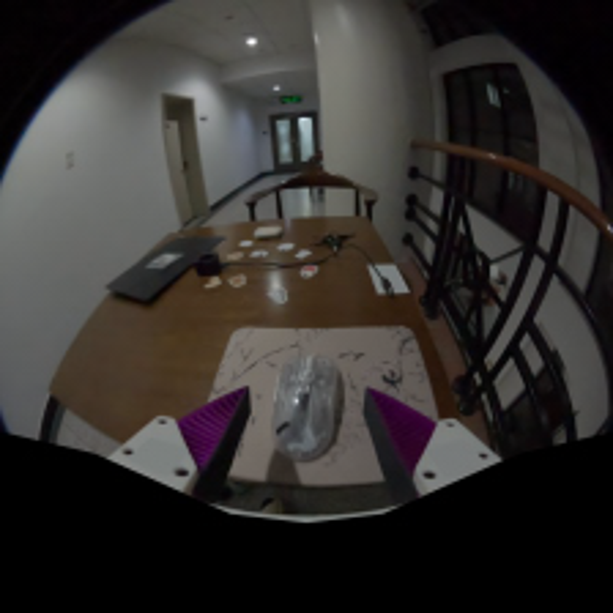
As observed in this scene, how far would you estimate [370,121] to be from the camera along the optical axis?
1117 millimetres

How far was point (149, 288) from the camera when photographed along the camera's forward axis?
0.444 metres

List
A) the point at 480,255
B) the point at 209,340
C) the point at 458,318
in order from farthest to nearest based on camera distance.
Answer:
the point at 458,318 > the point at 480,255 > the point at 209,340

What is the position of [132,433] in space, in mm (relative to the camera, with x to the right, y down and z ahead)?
(-220, 162, 204)

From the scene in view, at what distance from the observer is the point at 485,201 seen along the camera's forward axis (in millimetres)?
3053

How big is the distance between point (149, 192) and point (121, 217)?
53.8 cm

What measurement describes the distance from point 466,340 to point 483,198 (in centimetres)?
397.9

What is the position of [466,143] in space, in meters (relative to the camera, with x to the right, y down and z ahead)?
(3.172, -3.220, 3.028)

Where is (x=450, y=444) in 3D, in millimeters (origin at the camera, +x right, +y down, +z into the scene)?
(62, 60, 76)

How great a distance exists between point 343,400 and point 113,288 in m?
0.599

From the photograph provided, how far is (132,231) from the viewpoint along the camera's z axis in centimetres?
190.8

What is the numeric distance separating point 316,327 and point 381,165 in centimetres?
139.0

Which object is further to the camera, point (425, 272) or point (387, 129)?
point (425, 272)

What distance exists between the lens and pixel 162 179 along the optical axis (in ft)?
7.316

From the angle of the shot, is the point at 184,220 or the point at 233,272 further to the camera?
the point at 184,220

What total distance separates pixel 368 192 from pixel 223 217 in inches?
116.96

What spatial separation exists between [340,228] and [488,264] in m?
0.570

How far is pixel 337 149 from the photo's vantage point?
1.398m

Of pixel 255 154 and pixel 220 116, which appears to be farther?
pixel 255 154

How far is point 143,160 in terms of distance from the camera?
69.42 inches

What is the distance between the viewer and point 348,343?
31.7cm

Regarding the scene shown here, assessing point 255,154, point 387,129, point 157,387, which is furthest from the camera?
point 255,154

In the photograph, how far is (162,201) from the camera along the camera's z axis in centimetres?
234.5
